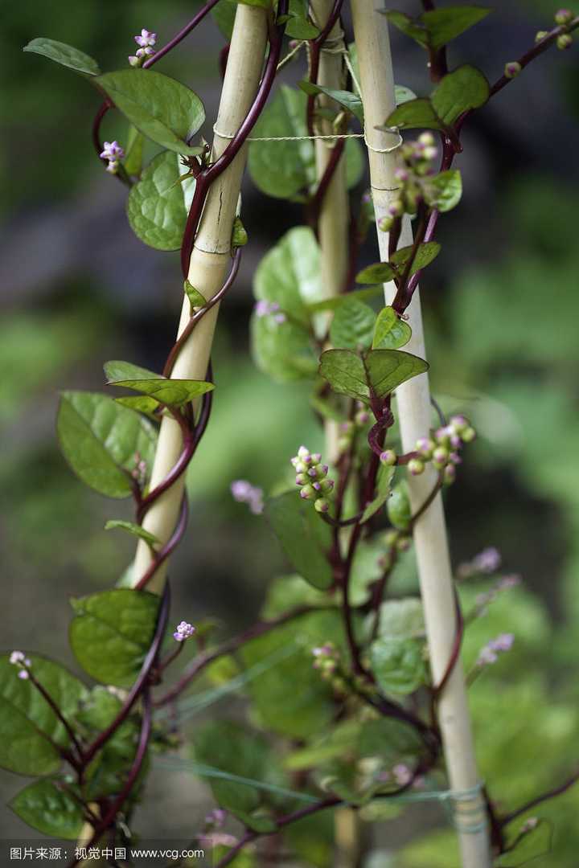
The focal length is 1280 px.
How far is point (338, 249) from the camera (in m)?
0.903
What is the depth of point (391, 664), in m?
0.879
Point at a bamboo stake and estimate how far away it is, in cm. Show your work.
Pixel: (208, 268)
Endpoints: (148, 589), (256, 8)
Span in pixels = √((256 − 148)² + (589 − 8)²) = 591 px
Actual span ≈ 34.5 cm
Depth = focal length × actual span ÷ span in pixels = 1280 × 34.5 ÷ 591 = 74.7 cm
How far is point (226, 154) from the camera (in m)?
0.724
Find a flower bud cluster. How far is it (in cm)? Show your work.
Pixel: (412, 178)
Endpoints: (388, 231), (429, 133)
Span in pixels = √((429 − 388)² + (231 − 133)²) = 106 px
Actual span ≈ 5.4 cm
Depth = focal length × actual span ÷ span in pixels = 1280 × 5.4 ÷ 106 = 65.2 cm
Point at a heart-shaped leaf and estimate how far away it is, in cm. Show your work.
Pixel: (154, 383)
Endpoints: (104, 370), (210, 391)
Span in pixels = √((210 − 104)² + (391 − 370)²) = 108 px
Actual span ≈ 6.2 cm
Depth = focal length × actual span ÷ span in pixels = 1280 × 6.2 ÷ 108 = 73.5 cm
